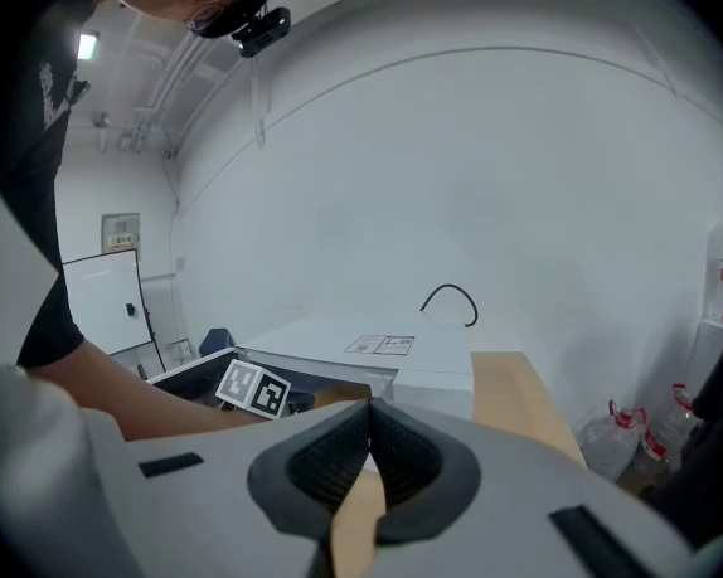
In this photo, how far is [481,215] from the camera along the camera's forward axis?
1.870 ft

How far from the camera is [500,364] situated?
522mm

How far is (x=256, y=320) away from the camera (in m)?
1.169

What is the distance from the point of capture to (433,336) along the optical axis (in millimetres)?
277

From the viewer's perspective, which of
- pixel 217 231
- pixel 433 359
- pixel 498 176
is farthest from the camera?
pixel 217 231

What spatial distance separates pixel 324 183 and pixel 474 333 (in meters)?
0.897

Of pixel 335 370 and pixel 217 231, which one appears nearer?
pixel 335 370

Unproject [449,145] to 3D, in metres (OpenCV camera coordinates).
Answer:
(0.311, -0.536, 0.573)

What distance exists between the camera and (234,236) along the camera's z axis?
1.143 metres

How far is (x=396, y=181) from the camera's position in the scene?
2.232ft

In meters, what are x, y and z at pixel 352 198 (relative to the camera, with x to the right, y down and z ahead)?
(-0.043, -0.381, 0.766)

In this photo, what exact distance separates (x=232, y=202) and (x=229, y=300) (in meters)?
0.695

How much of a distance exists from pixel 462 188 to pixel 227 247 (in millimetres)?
1439

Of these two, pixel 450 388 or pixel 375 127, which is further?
pixel 375 127

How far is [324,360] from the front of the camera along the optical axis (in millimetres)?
252

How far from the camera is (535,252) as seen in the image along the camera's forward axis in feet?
1.650

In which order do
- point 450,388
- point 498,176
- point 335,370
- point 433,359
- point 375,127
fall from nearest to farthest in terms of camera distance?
point 450,388
point 433,359
point 335,370
point 498,176
point 375,127

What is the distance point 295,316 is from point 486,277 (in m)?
0.921

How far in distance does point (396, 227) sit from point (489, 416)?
671 millimetres

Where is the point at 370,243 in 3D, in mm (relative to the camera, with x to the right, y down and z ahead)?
(37, -184, 761)

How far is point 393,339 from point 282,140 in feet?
3.892

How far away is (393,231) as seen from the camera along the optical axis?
0.714 m

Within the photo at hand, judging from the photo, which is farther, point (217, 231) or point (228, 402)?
point (217, 231)
